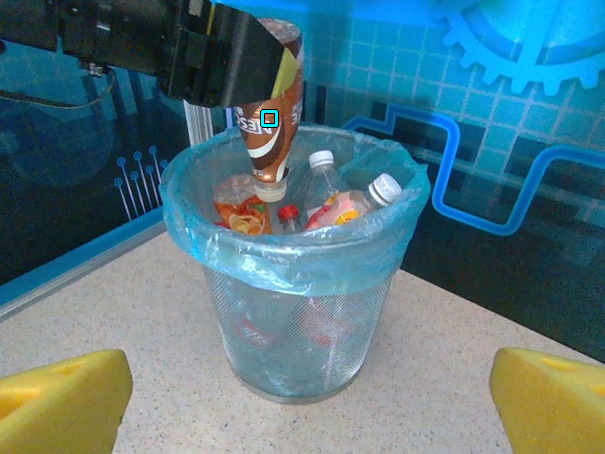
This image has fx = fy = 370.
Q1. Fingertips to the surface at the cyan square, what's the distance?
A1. about 23.4 cm

